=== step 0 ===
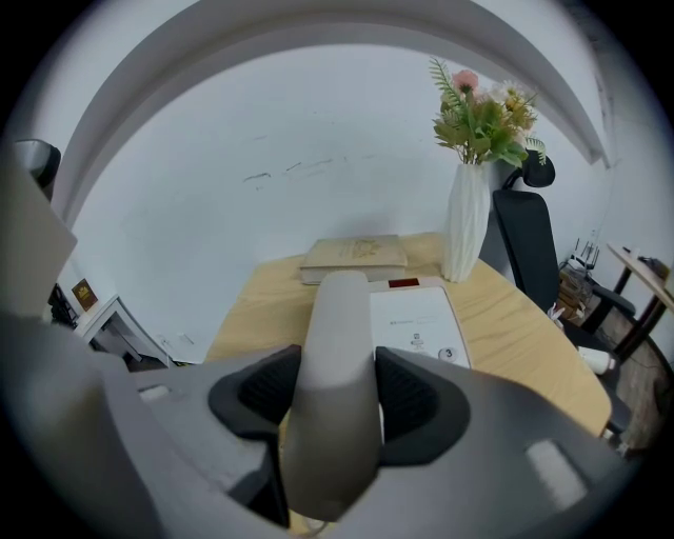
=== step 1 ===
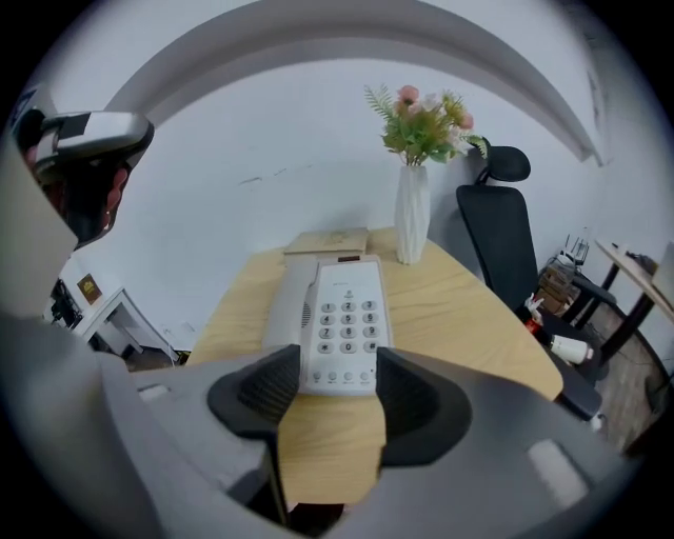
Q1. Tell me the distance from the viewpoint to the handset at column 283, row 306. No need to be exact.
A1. Its depth is about 212 mm.

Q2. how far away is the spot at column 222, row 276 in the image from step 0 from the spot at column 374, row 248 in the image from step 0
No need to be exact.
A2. approx 533 mm

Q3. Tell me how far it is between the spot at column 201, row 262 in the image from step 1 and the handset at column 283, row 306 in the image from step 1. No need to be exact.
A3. They're about 633 mm apart.

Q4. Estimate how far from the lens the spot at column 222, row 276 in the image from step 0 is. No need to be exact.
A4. About 509 mm.

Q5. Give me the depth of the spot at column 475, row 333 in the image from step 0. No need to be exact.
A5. 180 mm.

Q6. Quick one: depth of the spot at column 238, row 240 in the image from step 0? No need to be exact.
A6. Somewhere near 453 mm.

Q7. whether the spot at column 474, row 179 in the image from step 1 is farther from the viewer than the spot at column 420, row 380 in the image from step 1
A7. Yes

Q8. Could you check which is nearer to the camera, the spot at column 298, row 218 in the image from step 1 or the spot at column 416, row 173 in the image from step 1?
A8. It looks like the spot at column 416, row 173 in the image from step 1 is nearer.

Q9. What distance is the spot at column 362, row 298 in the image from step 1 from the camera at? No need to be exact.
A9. I'd say 227 mm.

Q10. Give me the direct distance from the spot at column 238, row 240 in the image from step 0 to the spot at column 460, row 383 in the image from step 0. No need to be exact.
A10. Approximately 563 mm.

